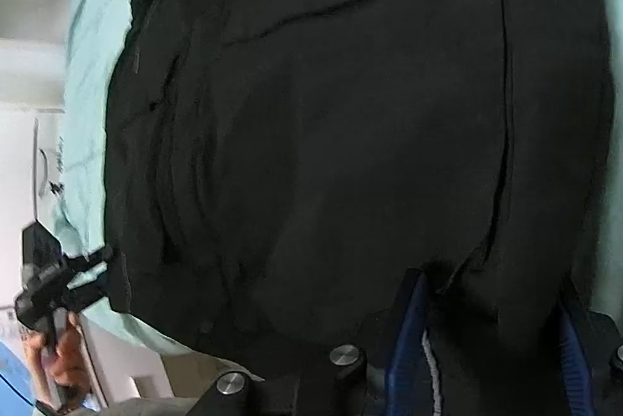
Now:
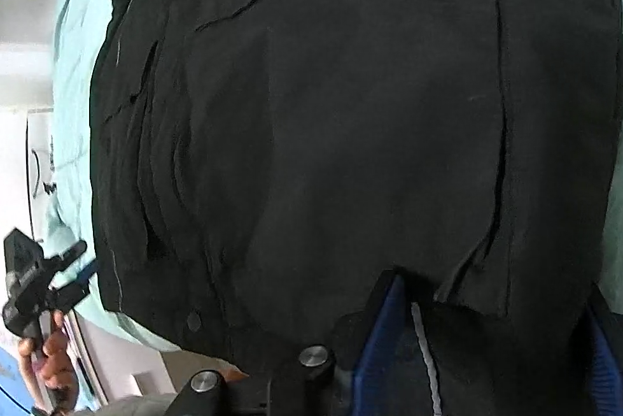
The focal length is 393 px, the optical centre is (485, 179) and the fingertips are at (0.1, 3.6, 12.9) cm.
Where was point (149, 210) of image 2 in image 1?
[166, 216]
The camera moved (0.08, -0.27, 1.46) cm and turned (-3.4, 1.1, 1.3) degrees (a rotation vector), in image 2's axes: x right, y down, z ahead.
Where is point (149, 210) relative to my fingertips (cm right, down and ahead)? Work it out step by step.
In image 1: (166, 216)
Lens distortion: too large to triangulate
Depth by eye ≈ 17.2 cm
Right of the camera ≈ -20.4 cm
Down from the camera ≈ 1.9 cm
From the fingertips = (right, down, depth) - fingertips = (-20.4, 1.9, 17.2) - (0.1, 3.6, 12.9) = (-20.5, -1.7, 4.3) cm
Between the fingers? no
